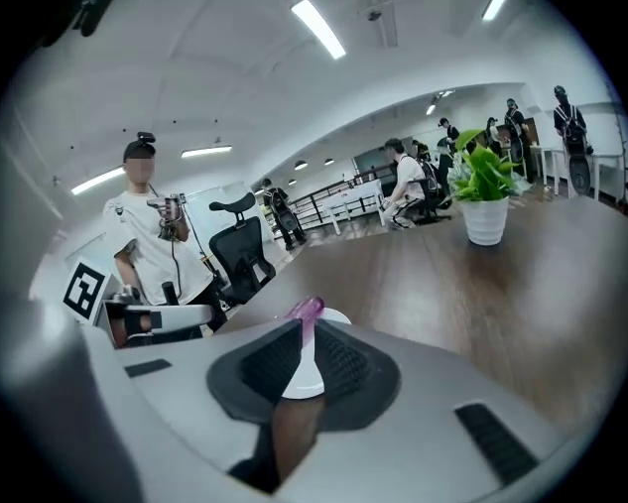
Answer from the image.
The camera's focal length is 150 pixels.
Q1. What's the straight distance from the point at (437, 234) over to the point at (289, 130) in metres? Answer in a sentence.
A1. From the point at (437, 234) to the point at (289, 130) it is 4.34 metres.

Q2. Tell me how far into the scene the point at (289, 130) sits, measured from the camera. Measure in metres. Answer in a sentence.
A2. The point at (289, 130) has a depth from the camera of 3.22 metres.

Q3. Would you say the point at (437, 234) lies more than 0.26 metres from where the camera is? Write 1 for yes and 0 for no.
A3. 1

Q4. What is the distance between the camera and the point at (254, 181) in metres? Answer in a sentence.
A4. The depth of the point at (254, 181) is 4.52 metres.

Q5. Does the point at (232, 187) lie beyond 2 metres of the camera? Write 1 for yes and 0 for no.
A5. 1

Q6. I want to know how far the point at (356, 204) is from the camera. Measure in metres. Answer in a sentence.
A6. The depth at the point at (356, 204) is 3.79 metres.

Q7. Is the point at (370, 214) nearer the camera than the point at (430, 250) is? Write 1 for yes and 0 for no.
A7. 0

